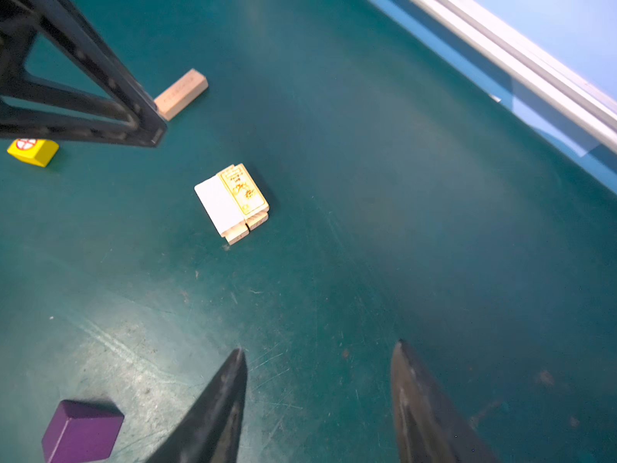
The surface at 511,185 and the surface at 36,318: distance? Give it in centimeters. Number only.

57

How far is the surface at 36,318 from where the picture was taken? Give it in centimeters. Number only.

26

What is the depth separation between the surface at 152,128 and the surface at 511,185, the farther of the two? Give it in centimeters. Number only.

22

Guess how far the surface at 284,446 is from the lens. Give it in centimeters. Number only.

25

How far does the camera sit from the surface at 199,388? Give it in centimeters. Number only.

25

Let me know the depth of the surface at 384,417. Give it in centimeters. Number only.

26

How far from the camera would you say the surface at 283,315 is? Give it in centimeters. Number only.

28

